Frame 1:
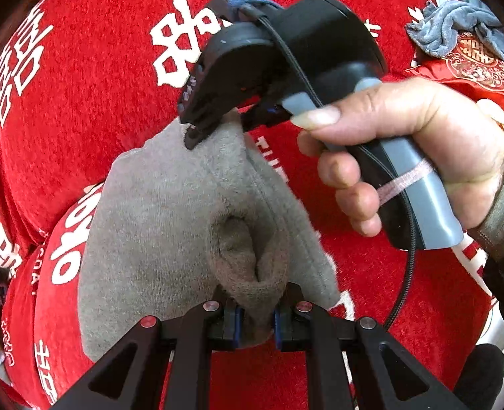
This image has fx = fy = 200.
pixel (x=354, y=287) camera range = 5.2 inches.
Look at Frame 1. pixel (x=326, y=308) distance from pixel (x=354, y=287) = 1.3 inches.
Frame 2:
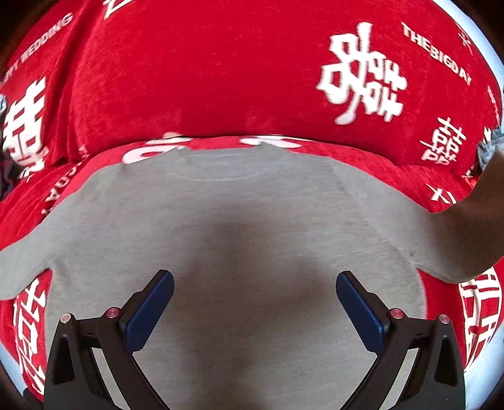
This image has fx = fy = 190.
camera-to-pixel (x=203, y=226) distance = 7.4 inches.
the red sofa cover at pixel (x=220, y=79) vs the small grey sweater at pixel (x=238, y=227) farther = The red sofa cover.
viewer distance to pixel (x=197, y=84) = 9.2 inches.
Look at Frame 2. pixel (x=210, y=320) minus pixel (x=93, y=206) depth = -2.3 inches.
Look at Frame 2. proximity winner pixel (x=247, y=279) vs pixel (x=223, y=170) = Pixel (x=247, y=279).
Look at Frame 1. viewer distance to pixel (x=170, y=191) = 6.8 inches.
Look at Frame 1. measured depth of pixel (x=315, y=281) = 4.9 inches.
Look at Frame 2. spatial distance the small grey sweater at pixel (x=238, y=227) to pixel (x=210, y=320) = 3.6 inches.
